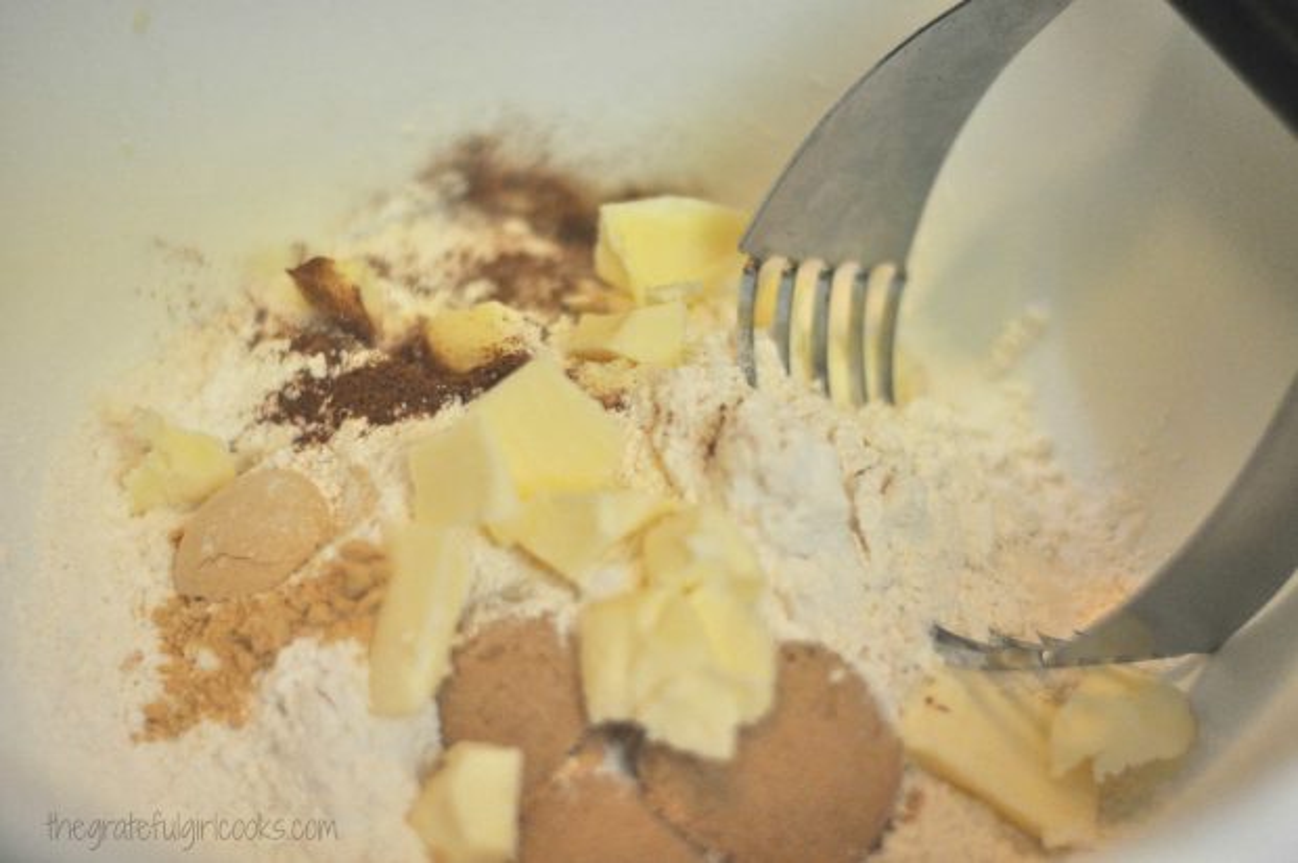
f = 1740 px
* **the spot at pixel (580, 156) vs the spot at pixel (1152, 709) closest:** The spot at pixel (1152, 709)
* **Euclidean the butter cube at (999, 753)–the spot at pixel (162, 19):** 14 cm
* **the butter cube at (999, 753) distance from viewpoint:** 20 cm
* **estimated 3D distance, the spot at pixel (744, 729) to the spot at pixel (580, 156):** 10 cm
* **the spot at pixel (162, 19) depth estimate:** 23 cm
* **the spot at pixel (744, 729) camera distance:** 19 cm
